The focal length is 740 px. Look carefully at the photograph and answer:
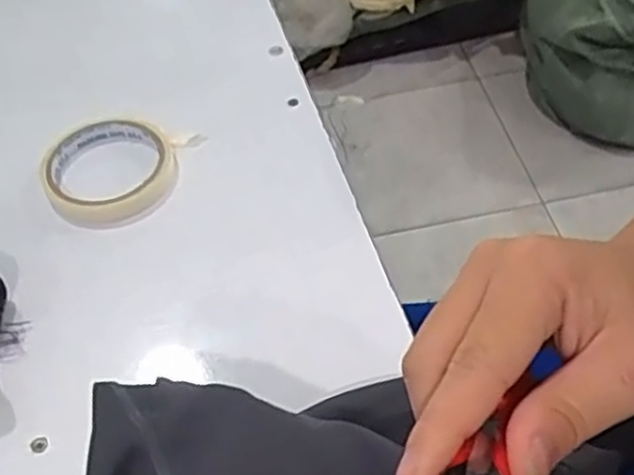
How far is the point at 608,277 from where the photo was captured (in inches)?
9.56

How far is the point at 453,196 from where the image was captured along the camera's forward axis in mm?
1518

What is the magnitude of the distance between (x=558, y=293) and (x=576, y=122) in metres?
1.467

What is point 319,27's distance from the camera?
164.8 cm

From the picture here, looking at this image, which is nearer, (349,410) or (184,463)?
(184,463)

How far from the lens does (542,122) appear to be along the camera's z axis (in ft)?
5.526

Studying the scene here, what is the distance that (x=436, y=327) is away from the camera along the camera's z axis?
250 mm

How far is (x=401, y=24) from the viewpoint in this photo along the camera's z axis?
169.2 cm

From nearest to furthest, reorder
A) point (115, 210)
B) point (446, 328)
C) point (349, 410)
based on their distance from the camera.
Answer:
point (446, 328), point (349, 410), point (115, 210)

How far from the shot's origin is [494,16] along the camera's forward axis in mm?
1794

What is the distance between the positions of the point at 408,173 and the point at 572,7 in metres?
0.454

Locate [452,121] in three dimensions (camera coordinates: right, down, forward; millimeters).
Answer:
(305, -261, 1675)

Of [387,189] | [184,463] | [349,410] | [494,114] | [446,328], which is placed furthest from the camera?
[494,114]

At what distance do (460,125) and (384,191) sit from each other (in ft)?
0.948

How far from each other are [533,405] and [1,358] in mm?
332

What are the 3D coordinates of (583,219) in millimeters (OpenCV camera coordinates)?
(523, -36, 1449)

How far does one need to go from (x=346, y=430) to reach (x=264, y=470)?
4.6 cm

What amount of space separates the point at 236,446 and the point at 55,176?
0.945 feet

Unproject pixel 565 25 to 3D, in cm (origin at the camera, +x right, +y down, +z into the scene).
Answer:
(49.1, -41.7, 146.3)

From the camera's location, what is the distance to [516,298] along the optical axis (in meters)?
0.234

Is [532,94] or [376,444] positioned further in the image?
[532,94]

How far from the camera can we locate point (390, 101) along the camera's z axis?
5.564 feet

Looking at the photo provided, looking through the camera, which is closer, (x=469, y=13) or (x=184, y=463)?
(x=184, y=463)
